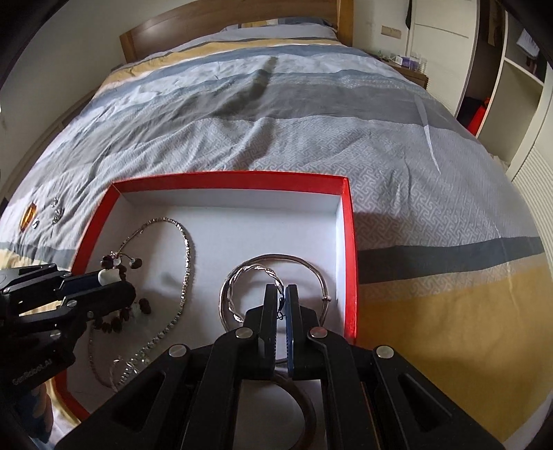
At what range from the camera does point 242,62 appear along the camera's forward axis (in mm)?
486

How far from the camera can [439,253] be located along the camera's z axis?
0.125 meters

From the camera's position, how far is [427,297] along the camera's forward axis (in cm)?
11.1

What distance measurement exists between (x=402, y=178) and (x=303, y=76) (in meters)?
0.334

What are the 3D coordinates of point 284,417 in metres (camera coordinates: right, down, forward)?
(0.002, 0.105, 0.090)

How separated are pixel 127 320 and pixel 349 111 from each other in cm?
32.8

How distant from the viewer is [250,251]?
0.475ft

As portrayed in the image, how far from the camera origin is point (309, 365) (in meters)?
0.067

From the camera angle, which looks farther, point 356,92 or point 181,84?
point 181,84

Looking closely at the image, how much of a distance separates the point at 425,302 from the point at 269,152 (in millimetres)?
182

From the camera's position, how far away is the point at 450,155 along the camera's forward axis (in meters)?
0.183

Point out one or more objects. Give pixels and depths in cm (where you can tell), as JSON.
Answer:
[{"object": "red box", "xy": [349, 242], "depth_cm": 10.6}, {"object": "twisted silver bangle", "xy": [238, 284]}, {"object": "bed", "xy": [311, 114], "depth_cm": 23.2}]

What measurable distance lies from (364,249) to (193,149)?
0.652 ft

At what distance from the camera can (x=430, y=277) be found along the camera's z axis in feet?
0.386

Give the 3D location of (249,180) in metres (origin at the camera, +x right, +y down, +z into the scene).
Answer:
(-0.022, -0.037, 0.137)

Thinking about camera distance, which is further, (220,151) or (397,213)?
(220,151)

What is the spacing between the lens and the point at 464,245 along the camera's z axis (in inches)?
4.90

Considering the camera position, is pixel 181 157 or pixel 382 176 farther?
pixel 181 157
